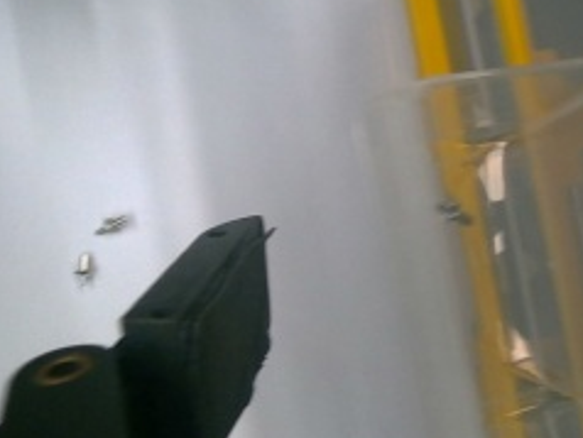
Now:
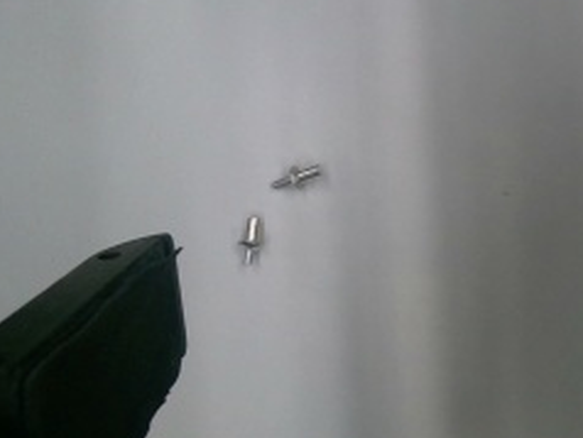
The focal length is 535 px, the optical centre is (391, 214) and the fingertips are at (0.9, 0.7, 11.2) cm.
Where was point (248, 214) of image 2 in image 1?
[81, 253]
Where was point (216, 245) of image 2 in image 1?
[60, 276]
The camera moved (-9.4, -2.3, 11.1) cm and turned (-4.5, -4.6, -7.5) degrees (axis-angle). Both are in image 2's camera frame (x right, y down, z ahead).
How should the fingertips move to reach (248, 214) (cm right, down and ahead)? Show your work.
Match in image 1: (81, 253)
Lens distortion: small
Corrected for the turn = (81, 253) rotated by (4.5, 4.6, 7.5) degrees = (136, 174)
Disparity in x = 136 − 248 = -112 px
Pixels from centre = 136 − 391 = -255 px
Depth = (focal length × move right − pixels from centre × move ahead) ÷ disparity = (535 × (-9.4) − (-255) × 11.1) ÷ (-112) = (-5029 − (-2830.5)) ÷ (-112) = -2198.5 ÷ (-112) = 19.6 cm
Right of the camera = (x − centre x) × depth ÷ focal length = (248 − 391) × 19.6 ÷ 535 = -5.2 cm
Down from the camera = (y − centre y) × depth ÷ focal length = (214 − 214) × 19.6 ÷ 535 = 0.0 cm
From the fingertips = (right, down, depth) − fingertips = (-5.2, 0.0, 19.6) − (0.9, 0.7, 11.2) = (-6.1, -0.7, 8.4) cm
Between the fingers? no
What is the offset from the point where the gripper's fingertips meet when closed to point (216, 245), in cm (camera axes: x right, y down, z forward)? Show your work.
Match in image 1: (60, 276)
Lens distortion: small
Corrected for the turn = (60, 276) rotated by (4.5, 4.6, 7.5) degrees = (115, 193)
Disparity in x = 115 − 216 = -101 px
Pixels from centre = 115 − 391 = -276 px
Depth = (focal length × move right − pixels from centre × move ahead) ÷ disparity = (535 × (-9.4) − (-276) × 11.1) ÷ (-101) = (-5029 − (-3063.6)) ÷ (-101) = -1965.4 ÷ (-101) = 19.5 cm
Right of the camera = (x − centre x) × depth ÷ focal length = (216 − 391) × 19.5 ÷ 535 = -6.4 cm
Down from the camera = (y − centre y) × depth ÷ focal length = (245 − 214) × 19.5 ÷ 535 = 1.1 cm
From the fingertips = (right, down, depth) − fingertips = (-6.4, 1.1, 19.5) − (0.9, 0.7, 11.2) = (-7.3, 0.4, 8.3) cm
Between the fingers? no
